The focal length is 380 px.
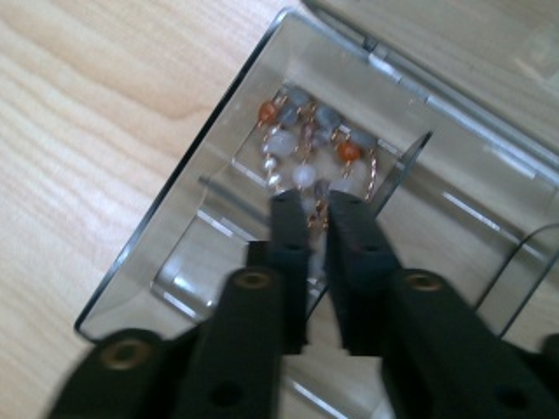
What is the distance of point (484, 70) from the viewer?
0.155m

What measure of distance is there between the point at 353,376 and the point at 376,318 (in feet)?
0.306

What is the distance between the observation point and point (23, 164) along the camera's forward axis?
17.0 cm

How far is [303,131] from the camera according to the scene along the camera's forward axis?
6.19 inches

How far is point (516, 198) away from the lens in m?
0.149

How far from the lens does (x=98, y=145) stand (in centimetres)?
16.8

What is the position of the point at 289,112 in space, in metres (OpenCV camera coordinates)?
(0.004, -0.040, 0.158)

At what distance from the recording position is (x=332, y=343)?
159mm

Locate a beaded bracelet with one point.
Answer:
(310,147)

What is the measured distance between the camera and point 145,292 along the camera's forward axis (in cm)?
16.5

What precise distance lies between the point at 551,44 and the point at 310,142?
0.350 ft

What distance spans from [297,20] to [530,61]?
102 mm

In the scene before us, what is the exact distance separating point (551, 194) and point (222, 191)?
0.130 metres

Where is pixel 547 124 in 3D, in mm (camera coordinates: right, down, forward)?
(110, -35, 153)

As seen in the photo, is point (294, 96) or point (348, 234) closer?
point (348, 234)

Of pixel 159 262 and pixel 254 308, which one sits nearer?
pixel 254 308

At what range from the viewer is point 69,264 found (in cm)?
16.8
